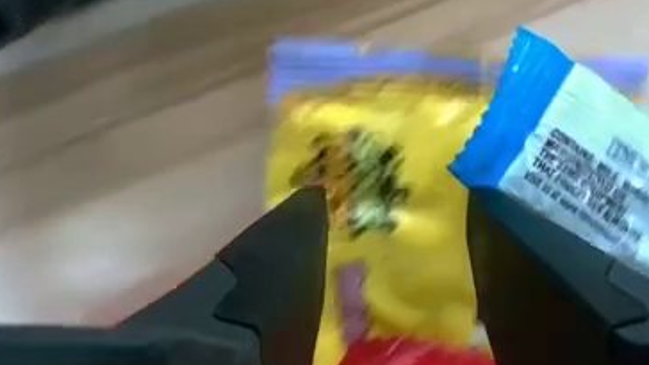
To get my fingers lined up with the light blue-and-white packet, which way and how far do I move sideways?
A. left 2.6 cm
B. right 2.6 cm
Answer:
B
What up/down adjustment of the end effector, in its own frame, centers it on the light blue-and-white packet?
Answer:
up 1.4 cm
